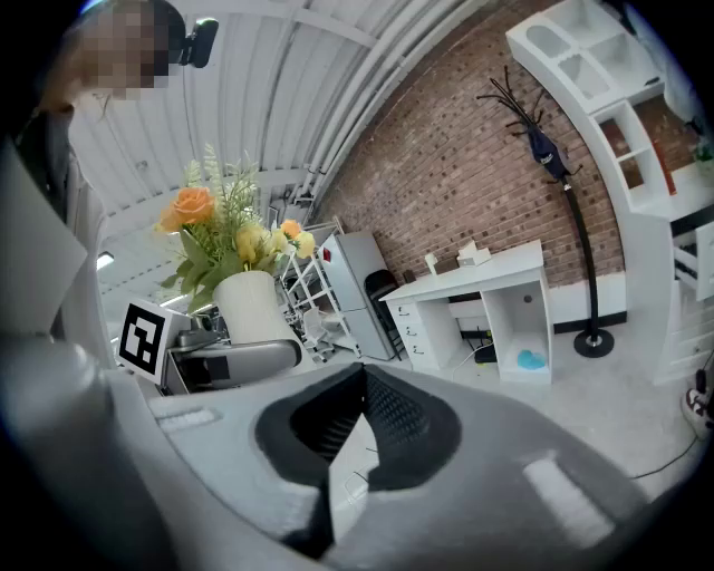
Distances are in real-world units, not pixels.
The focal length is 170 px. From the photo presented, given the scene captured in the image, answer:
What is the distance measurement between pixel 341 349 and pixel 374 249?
1876mm

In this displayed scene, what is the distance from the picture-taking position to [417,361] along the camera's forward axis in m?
1.436

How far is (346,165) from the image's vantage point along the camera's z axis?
2071mm

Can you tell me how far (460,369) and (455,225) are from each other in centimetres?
120.7

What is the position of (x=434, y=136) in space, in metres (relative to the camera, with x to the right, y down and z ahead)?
(0.656, -1.249, 1.124)

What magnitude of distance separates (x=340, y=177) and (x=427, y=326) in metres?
2.261

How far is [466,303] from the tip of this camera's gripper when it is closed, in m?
1.538

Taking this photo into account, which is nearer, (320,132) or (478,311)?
(478,311)

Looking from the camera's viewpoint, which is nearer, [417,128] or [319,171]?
[417,128]

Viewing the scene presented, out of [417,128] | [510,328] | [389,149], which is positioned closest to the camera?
[510,328]

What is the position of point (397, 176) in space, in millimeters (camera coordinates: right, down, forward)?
(406, -1083, 1572)

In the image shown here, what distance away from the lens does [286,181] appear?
2.214 meters

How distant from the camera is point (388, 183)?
66.22 inches

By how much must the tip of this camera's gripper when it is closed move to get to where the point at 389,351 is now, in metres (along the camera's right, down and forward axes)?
(0.349, 0.722, 1.643)

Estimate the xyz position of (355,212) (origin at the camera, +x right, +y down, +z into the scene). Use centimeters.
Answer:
(-4.5, -95.9, 226.6)

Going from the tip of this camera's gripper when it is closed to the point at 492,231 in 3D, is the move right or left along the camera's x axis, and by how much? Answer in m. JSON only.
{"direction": "right", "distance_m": 1.052}

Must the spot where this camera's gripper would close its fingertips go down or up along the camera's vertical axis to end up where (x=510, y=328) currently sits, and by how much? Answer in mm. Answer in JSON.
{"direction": "down", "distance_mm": 286}

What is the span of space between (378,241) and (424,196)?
2.688ft

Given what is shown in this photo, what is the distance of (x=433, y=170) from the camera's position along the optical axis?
127.2 centimetres

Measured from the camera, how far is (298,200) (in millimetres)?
2587

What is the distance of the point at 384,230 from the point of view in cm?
198.4

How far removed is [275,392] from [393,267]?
207.6 cm

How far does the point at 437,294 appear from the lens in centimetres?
102.4

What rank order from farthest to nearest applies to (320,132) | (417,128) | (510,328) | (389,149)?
(320,132) → (389,149) → (417,128) → (510,328)

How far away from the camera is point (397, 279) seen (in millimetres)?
2076

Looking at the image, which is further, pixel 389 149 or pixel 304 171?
pixel 304 171

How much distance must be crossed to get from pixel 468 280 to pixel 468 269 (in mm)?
298
